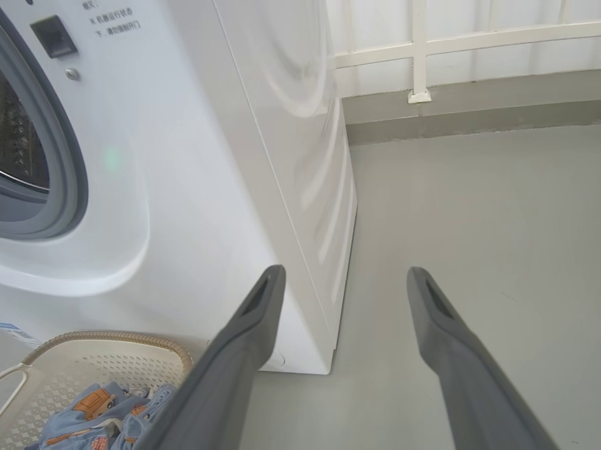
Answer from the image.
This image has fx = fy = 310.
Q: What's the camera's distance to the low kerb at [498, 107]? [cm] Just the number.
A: 80.3
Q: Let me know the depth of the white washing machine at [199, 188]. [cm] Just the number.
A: 23.7
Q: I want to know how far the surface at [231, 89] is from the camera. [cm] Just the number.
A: 21.6
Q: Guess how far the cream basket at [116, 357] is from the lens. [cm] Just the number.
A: 47.5
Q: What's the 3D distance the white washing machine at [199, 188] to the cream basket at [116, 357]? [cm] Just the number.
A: 37.7
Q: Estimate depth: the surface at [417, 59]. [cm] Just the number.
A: 85.6
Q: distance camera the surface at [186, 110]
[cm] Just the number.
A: 19.7
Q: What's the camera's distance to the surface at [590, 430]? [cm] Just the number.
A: 29.9
